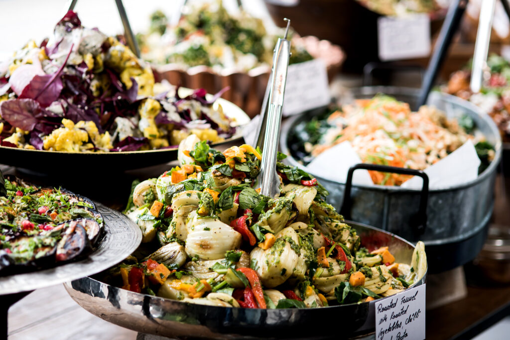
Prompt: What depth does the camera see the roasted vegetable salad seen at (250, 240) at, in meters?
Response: Roughly 0.874 meters from the viewpoint.

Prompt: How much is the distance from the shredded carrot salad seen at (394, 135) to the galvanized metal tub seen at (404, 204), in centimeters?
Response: That's roughly 30.7 centimeters.

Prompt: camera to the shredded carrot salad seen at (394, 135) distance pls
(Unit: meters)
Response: Estimated at 1.391 meters.

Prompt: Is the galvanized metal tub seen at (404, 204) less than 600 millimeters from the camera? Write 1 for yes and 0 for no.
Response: 0

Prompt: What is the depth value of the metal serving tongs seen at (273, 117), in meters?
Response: Maybe 0.917 meters.

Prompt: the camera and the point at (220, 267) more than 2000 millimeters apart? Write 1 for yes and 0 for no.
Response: 0

